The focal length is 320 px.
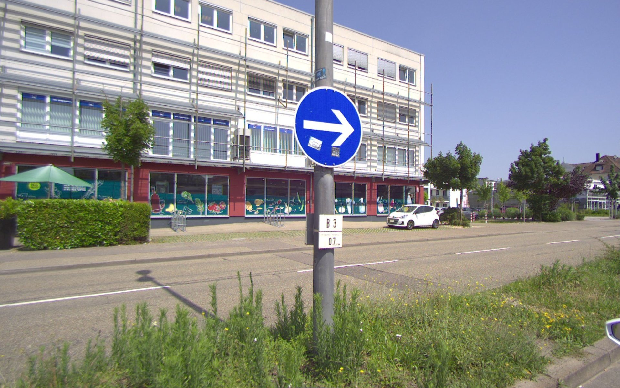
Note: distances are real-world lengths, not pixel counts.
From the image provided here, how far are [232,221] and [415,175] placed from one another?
1544cm

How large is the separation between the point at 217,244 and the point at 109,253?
3.29 meters

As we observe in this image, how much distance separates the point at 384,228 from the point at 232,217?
9179mm

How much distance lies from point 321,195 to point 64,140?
14.9 m

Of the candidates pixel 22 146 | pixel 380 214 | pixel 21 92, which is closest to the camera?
pixel 22 146

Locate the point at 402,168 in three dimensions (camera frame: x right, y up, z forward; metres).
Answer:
(7.73, 2.30, 27.14)

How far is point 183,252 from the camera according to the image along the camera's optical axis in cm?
975

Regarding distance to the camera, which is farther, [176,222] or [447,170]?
[447,170]

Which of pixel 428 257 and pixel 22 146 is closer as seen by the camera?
pixel 428 257

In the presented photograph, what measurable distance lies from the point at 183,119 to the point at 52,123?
6.00m

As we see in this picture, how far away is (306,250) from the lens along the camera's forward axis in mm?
10604

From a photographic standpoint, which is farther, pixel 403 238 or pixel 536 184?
pixel 536 184

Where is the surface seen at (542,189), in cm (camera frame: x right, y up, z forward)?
(2073, 57, 2867)

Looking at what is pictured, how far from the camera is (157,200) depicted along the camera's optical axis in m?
17.5

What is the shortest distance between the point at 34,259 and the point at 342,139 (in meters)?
9.87

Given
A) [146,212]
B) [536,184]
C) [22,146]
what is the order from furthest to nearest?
[536,184]
[22,146]
[146,212]

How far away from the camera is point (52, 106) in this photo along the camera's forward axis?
15467 millimetres

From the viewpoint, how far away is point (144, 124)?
12.1 metres

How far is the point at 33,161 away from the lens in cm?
1479

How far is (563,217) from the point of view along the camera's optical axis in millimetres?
29117

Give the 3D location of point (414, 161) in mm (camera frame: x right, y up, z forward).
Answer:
(8885, 2875, 27700)

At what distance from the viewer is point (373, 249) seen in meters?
11.0

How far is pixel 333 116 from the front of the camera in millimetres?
2432
